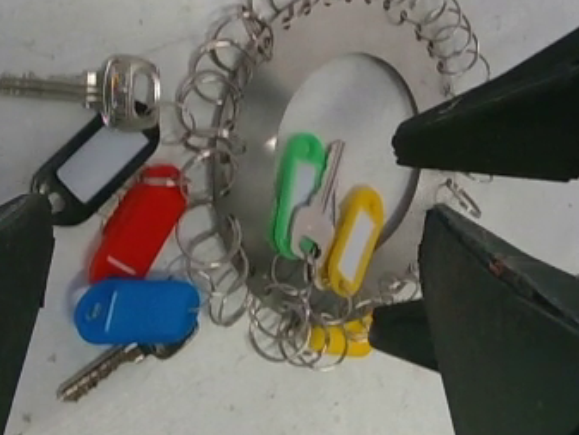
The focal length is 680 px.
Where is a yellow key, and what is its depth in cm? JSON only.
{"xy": [359, 219], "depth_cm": 28.2}
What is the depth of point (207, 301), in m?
0.247
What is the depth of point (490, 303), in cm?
10.4
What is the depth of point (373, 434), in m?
0.316
